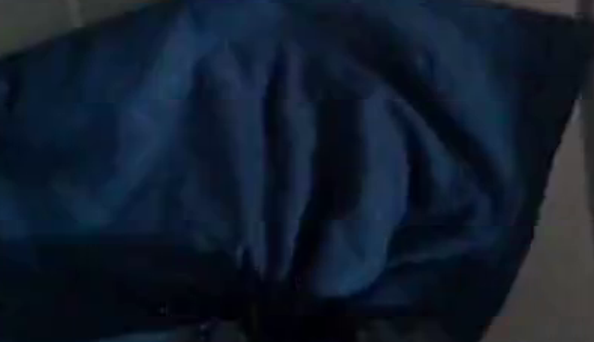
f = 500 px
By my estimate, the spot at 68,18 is 17.0 cm from the camera.
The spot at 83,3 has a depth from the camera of 16.8 cm.
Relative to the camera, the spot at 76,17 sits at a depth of 17.0 cm.
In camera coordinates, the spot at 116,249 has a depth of 17.1 cm.
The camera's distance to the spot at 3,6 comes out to 16.8 cm.
